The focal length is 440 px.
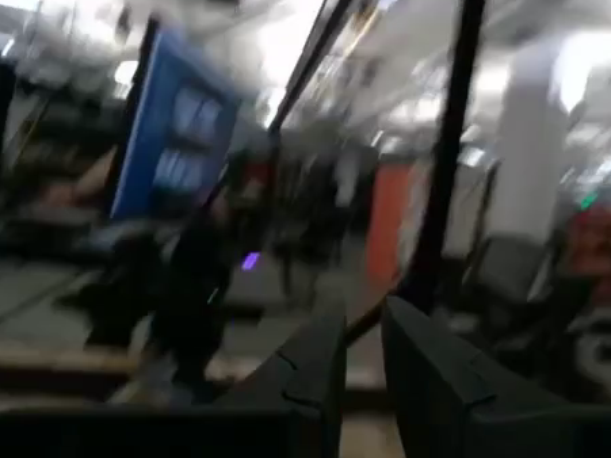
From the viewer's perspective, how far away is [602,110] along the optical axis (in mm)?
3958

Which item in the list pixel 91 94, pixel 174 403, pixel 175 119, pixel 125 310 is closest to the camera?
pixel 125 310

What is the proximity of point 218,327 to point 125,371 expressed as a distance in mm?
194

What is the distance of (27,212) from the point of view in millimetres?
1125

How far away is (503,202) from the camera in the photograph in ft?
13.025

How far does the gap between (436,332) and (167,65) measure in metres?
0.964

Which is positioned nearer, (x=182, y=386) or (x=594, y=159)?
(x=182, y=386)

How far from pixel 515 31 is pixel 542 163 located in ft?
3.830

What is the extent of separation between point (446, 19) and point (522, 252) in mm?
2489

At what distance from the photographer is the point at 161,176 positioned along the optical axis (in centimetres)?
105.0

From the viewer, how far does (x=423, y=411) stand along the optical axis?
7.4cm

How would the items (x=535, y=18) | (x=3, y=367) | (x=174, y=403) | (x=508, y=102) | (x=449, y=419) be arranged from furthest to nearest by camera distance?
(x=508, y=102)
(x=535, y=18)
(x=3, y=367)
(x=174, y=403)
(x=449, y=419)

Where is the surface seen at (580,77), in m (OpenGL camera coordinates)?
(2.477, 1.360, -3.840)

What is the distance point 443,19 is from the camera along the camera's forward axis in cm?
372.3

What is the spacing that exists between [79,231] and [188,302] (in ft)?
2.097

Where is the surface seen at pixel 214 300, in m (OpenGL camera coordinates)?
(-0.130, -0.103, -0.637)

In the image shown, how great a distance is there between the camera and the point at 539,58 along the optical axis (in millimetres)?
3787

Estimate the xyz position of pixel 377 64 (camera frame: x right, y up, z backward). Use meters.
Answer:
(0.708, 1.612, -4.301)

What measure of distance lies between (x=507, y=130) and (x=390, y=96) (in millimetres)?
1167

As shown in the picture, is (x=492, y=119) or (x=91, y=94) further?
(x=492, y=119)

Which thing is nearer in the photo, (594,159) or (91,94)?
(91,94)

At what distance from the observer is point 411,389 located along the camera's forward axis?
81 millimetres

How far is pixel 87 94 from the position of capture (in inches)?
47.28
